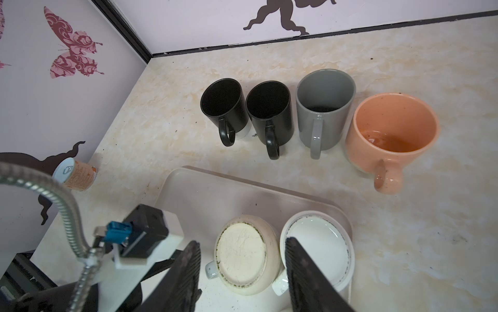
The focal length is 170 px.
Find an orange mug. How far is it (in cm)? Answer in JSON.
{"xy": [393, 131], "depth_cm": 28.4}
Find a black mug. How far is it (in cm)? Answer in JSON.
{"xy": [268, 98], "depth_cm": 34.3}
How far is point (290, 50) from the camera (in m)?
0.475
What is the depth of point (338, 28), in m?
0.470
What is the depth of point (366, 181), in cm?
28.8
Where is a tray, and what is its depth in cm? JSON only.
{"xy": [208, 197], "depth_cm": 36.6}
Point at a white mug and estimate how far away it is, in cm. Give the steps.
Pixel: (246, 264)
Opposite edges: (216, 239), (279, 271)
Size in the image = sqrt((279 - 216)^2 + (271 - 239)^2) = 71 px
Physical size ≈ 8.7 cm
Depth = focal length * physical size / size in the image = 170 * 8.7 / 71 = 20.8 cm
